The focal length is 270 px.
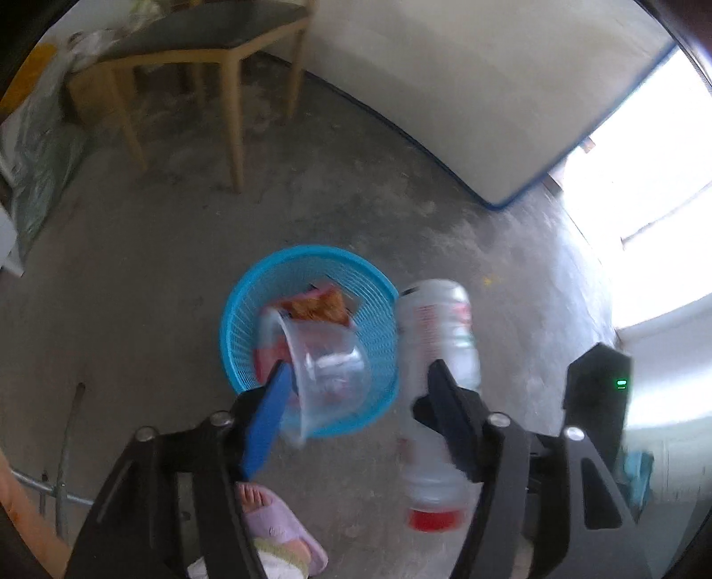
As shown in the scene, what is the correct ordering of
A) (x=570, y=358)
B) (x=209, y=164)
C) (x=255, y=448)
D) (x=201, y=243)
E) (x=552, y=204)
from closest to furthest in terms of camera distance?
(x=255, y=448) → (x=201, y=243) → (x=209, y=164) → (x=570, y=358) → (x=552, y=204)

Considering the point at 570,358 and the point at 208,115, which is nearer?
the point at 208,115

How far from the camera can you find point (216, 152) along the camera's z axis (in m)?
0.61

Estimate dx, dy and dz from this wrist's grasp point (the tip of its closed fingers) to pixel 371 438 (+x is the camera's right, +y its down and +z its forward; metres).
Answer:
(0.031, 0.251, 0.381)

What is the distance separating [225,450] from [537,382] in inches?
34.13

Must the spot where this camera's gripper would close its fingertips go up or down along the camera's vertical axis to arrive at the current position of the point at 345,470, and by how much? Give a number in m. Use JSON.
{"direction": "down", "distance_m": 0.311}

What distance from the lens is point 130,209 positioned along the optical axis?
19.68 inches

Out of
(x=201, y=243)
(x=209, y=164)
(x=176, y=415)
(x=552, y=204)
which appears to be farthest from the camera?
(x=552, y=204)

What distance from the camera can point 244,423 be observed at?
0.262 ft

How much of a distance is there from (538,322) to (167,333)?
39.73 inches

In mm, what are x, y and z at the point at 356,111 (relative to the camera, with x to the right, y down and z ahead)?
(-1, -655, 794)

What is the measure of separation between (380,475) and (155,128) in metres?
1.18

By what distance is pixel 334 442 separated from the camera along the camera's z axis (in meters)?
0.49

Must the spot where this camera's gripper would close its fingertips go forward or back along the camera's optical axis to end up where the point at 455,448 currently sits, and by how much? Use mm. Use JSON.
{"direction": "back", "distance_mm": 47}

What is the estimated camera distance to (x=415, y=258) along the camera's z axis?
66.5 centimetres

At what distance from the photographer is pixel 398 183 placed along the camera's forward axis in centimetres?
73.0

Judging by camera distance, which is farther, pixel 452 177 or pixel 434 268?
pixel 452 177

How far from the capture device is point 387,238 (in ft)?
2.17

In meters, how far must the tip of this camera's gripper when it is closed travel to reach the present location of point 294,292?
0.31

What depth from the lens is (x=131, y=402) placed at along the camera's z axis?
1.293ft

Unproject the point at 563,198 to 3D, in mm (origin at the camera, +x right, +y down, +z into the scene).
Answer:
(1087, -531, 1061)

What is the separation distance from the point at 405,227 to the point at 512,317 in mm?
405

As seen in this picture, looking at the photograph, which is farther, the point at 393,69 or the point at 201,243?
the point at 393,69

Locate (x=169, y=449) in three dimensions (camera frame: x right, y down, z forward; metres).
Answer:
(-0.061, 0.048, 0.063)

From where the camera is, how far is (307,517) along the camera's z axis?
16.76 inches

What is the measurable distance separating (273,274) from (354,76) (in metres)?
0.82

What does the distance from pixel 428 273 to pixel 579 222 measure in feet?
3.71
